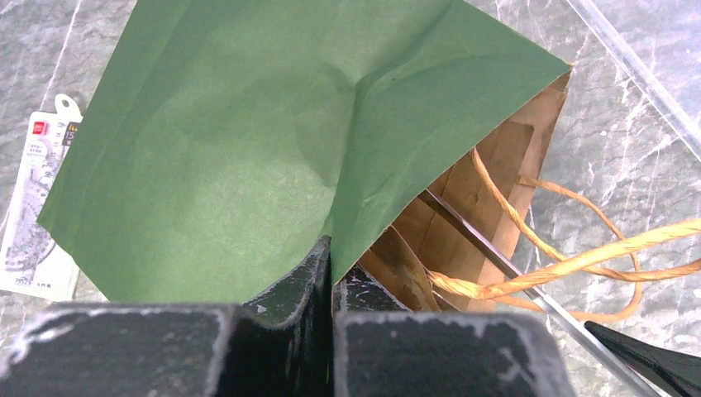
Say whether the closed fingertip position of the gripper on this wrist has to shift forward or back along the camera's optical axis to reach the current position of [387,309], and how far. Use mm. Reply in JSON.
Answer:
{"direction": "back", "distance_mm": 73}

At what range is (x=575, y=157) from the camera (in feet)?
0.977

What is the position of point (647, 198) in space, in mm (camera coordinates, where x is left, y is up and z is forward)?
(-245, 2, 289)

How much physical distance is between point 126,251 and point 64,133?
0.224m

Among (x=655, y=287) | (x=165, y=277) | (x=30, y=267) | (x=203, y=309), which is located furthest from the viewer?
(x=30, y=267)

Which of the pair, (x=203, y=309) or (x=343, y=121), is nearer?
(x=203, y=309)

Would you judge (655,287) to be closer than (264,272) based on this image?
No

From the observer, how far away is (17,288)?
335mm

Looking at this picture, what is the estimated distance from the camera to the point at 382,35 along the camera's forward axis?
18.4 centimetres

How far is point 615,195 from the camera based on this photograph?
29.2cm

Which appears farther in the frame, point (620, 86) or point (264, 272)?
point (620, 86)

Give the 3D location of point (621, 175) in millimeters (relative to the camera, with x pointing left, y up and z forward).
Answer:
(-226, 21, 293)

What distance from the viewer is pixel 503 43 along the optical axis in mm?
148

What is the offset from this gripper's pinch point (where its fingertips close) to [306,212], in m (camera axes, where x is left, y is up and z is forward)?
(0.016, 0.012, 0.035)

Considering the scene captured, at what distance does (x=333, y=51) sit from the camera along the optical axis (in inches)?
7.71

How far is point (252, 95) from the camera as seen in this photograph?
0.675 feet

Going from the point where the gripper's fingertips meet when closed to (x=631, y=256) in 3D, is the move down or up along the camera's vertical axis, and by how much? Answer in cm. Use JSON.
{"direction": "down", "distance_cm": 2.7}

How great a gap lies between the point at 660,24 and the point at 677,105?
7.1 centimetres

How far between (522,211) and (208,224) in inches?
7.59

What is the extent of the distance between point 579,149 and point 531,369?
32.6cm

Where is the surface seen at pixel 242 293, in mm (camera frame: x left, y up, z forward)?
(55, -47, 182)

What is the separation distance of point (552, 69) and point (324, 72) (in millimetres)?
113

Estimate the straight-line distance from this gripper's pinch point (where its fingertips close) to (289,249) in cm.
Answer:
4.1

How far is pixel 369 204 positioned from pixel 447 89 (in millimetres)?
60

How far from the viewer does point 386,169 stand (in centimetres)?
12.6

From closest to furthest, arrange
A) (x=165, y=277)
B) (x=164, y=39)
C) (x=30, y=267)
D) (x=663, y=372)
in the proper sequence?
(x=663, y=372) → (x=165, y=277) → (x=164, y=39) → (x=30, y=267)

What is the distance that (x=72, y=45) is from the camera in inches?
14.10
